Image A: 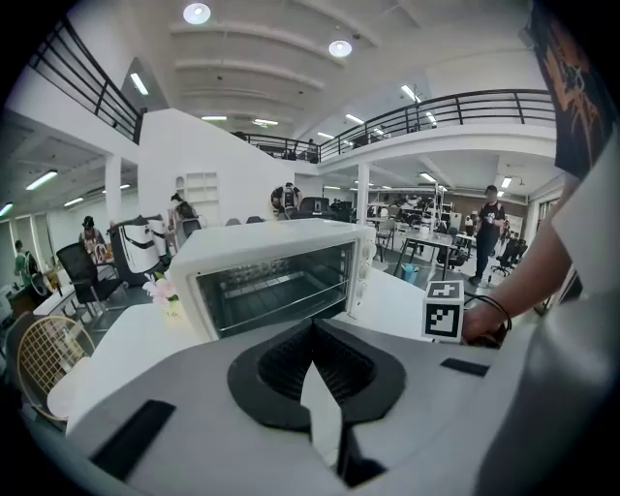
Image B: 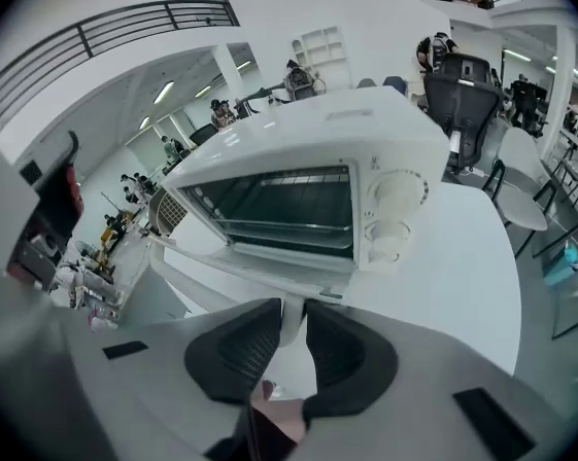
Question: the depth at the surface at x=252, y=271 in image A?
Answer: 451 mm

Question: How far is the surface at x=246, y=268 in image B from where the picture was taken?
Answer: 369 mm

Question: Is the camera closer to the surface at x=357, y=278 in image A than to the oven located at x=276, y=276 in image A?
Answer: yes

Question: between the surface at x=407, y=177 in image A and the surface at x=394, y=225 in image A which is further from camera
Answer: the surface at x=407, y=177 in image A

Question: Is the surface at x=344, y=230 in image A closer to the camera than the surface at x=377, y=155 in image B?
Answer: no

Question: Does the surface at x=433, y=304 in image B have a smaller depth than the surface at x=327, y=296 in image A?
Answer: yes

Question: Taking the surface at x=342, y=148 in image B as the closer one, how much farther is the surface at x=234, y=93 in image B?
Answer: 2092 mm

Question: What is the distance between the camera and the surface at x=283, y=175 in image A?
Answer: 3422 mm

